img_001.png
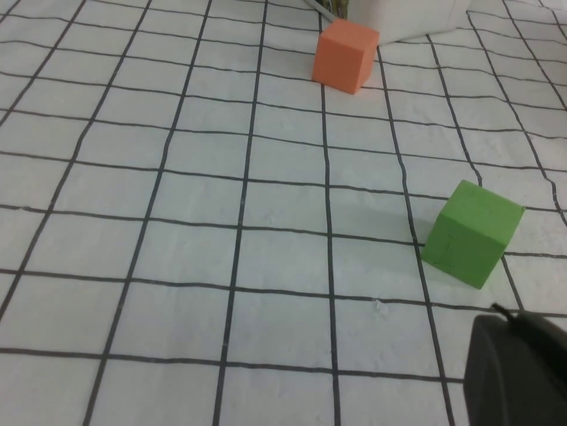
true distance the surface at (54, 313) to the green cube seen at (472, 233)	19.6 centimeters
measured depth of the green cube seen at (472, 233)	25.8 centimeters
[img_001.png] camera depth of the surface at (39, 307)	23.7 centimeters
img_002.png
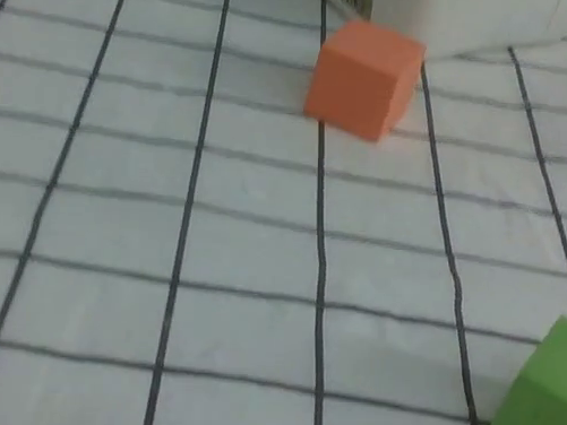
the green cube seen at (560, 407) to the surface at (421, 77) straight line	23.1 centimeters
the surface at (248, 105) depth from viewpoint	43.1 centimeters
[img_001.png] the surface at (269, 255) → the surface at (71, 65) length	21.4 centimeters
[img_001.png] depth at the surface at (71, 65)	37.7 centimeters
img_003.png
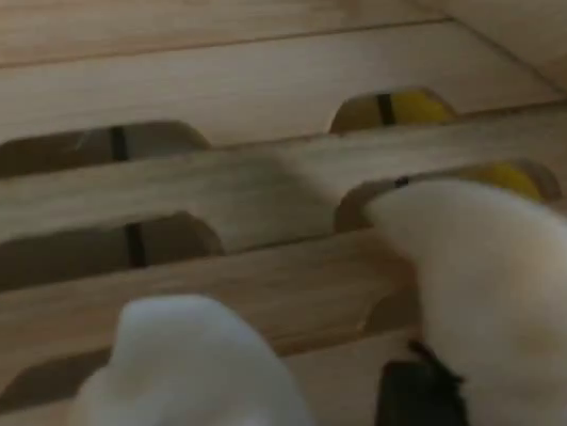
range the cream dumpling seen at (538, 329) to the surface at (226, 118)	5.0 centimeters
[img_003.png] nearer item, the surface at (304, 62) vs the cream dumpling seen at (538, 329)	The cream dumpling seen at (538, 329)
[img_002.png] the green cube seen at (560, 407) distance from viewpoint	28.1 centimeters
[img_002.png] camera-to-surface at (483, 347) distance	34.0 centimeters
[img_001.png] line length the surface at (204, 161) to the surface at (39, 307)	12.5 centimeters
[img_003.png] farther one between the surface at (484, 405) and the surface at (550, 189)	The surface at (550, 189)
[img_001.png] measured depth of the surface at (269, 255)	27.3 centimeters
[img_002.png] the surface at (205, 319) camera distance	32.3 centimeters
